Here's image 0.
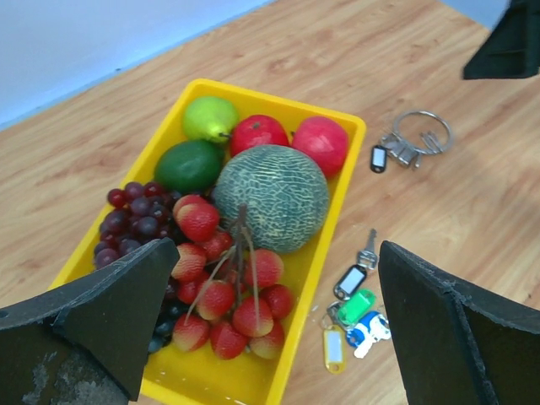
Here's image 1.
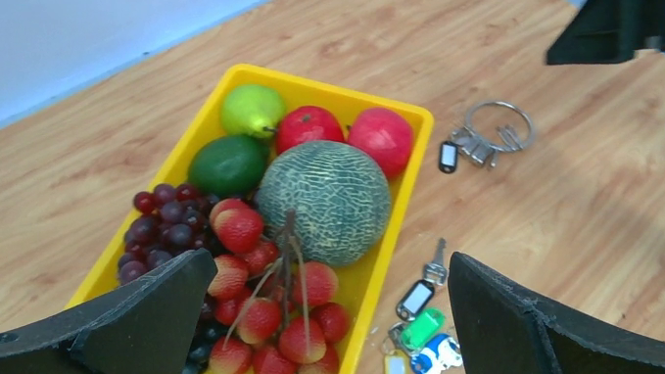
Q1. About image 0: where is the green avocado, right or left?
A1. left

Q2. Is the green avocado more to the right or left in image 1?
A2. left

